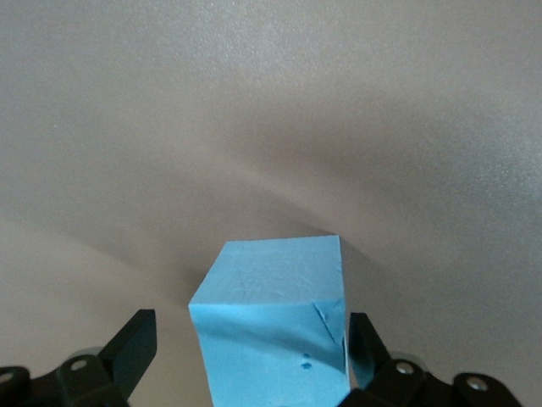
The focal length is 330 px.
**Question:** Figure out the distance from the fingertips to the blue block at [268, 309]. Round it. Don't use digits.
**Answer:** Two inches

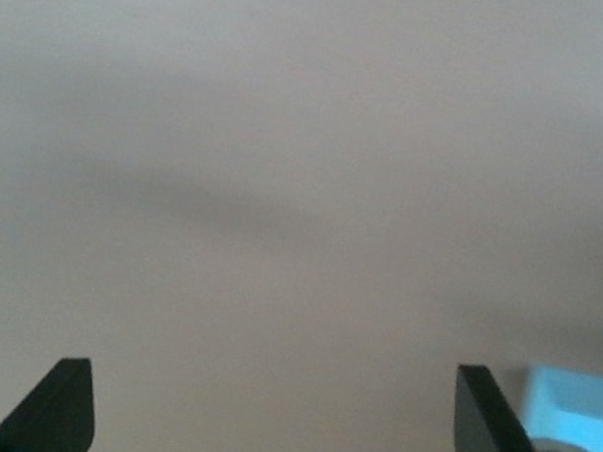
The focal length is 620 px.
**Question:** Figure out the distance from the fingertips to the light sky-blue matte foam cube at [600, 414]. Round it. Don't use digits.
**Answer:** Ten inches

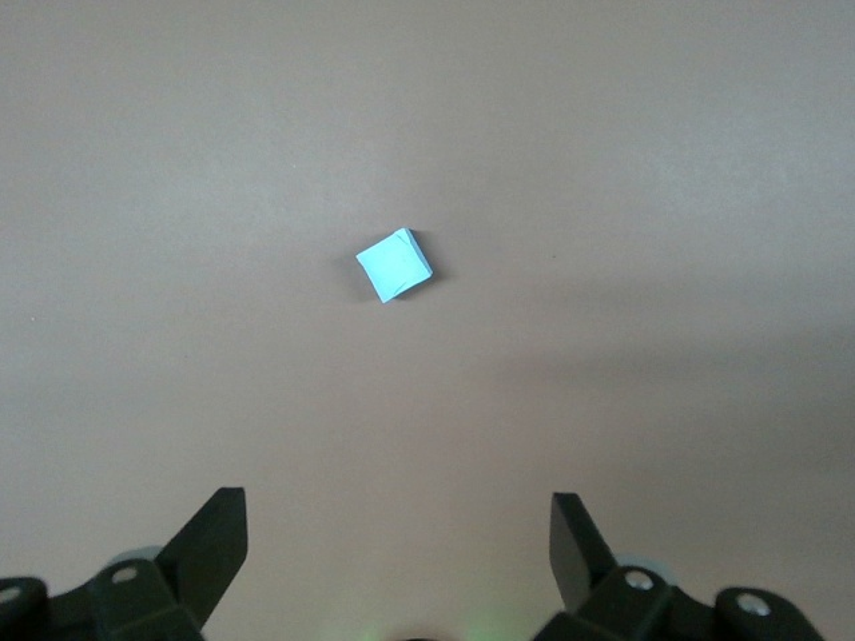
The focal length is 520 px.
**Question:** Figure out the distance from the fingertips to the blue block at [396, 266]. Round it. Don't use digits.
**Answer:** Seventeen inches

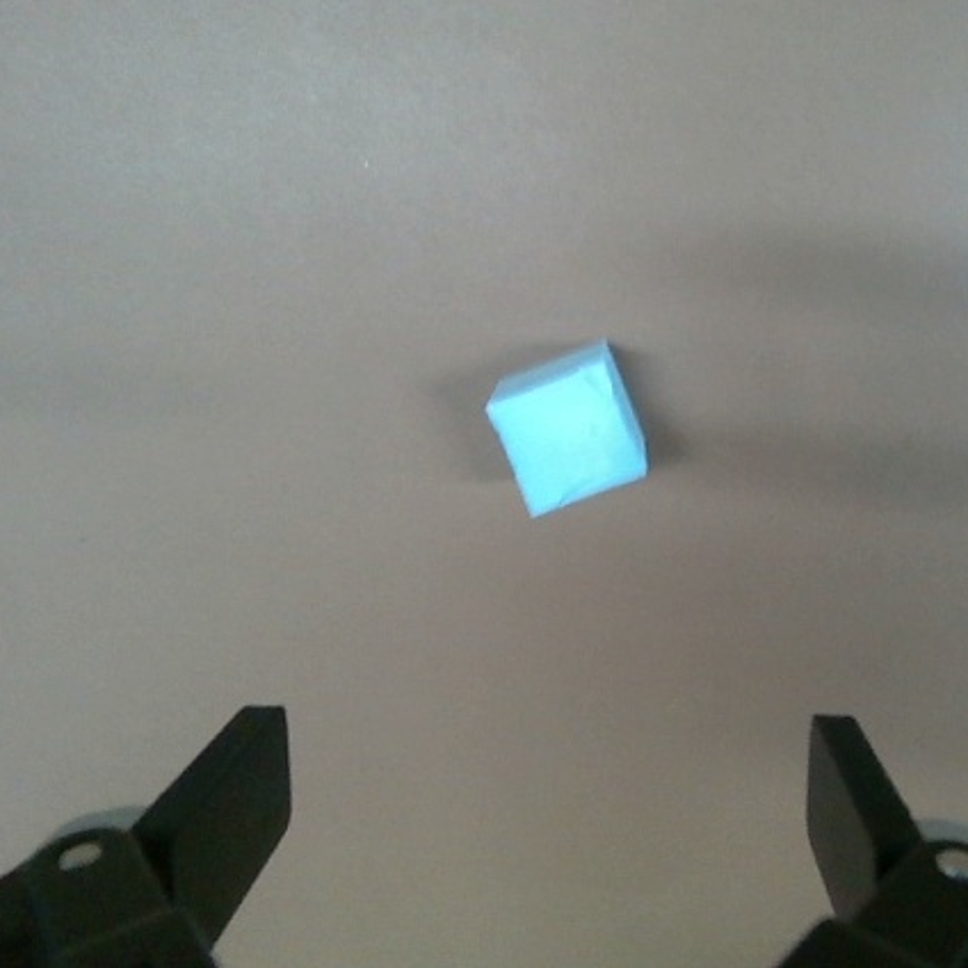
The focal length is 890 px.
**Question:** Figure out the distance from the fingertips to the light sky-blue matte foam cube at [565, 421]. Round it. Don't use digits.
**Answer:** Ten inches

